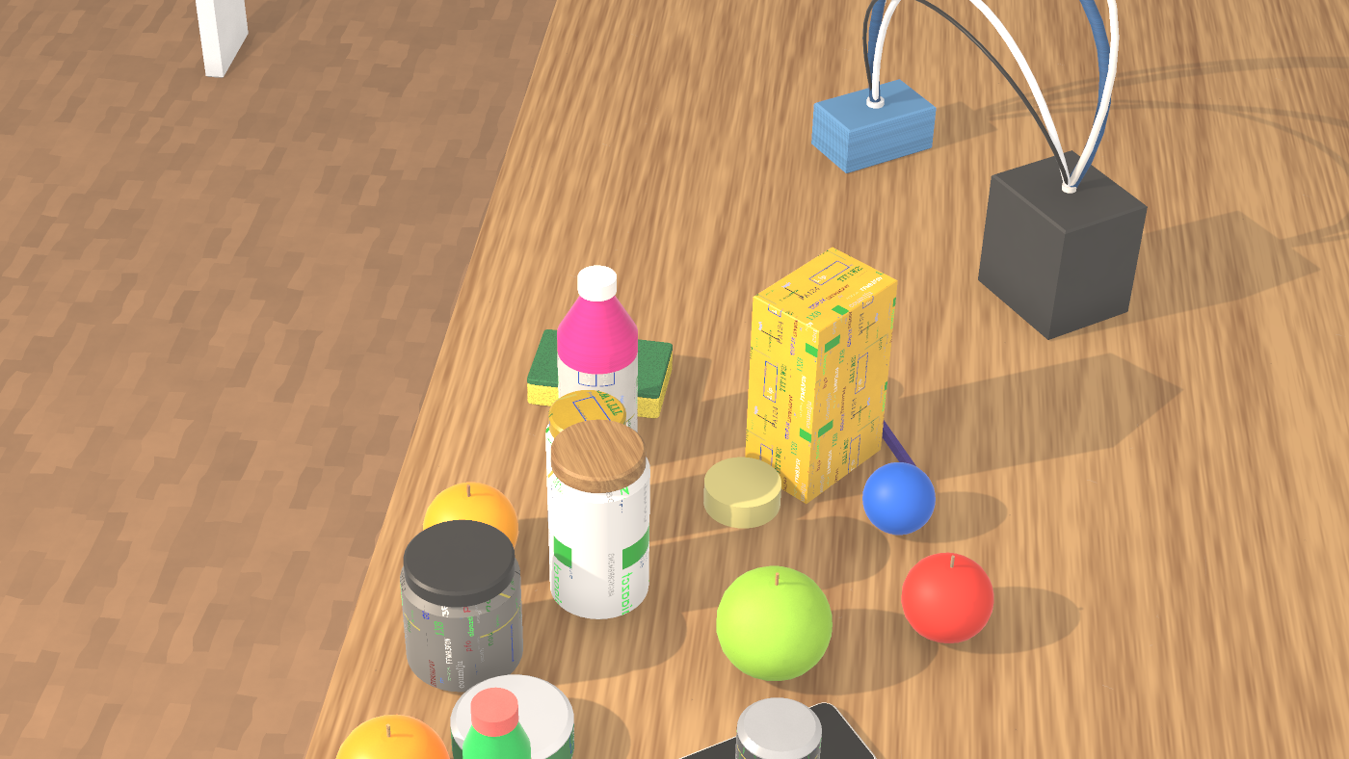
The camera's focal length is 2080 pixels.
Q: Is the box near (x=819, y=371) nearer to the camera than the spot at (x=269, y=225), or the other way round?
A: The box near (x=819, y=371) is closer to the camera.
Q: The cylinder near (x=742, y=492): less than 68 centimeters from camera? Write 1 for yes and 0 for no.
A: 0
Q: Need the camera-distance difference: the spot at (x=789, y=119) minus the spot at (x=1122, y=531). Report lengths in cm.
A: It's 49 centimeters deeper.
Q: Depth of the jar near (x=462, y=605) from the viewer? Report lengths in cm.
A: Approximately 144 centimeters.
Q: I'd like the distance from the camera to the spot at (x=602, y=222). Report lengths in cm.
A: I'd estimate 197 centimeters.
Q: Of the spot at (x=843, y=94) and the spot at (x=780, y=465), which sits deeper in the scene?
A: I think the spot at (x=843, y=94).
